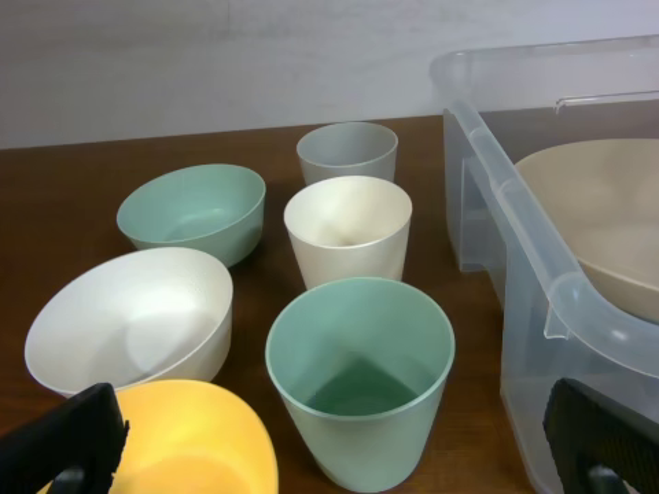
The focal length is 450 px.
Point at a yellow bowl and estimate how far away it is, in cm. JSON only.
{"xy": [198, 450], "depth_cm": 23.3}
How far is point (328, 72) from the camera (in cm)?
55.6
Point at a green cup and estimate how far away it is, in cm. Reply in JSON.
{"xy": [360, 338], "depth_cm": 23.2}
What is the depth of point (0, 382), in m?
0.291
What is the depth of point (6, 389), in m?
0.286
